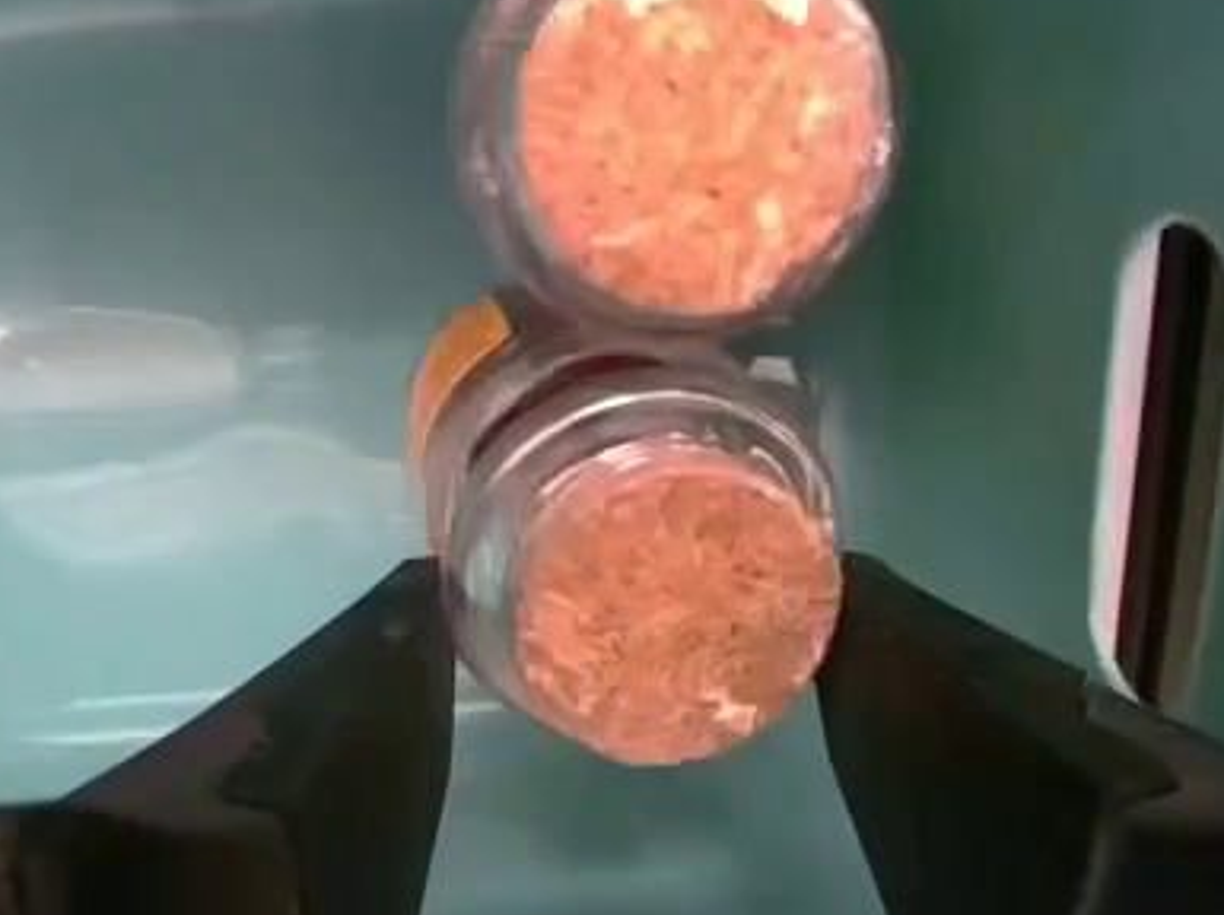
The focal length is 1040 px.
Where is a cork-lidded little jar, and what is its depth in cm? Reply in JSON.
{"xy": [640, 595], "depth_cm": 8.2}
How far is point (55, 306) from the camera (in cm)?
14.9
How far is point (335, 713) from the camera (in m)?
0.070
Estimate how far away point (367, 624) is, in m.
0.086
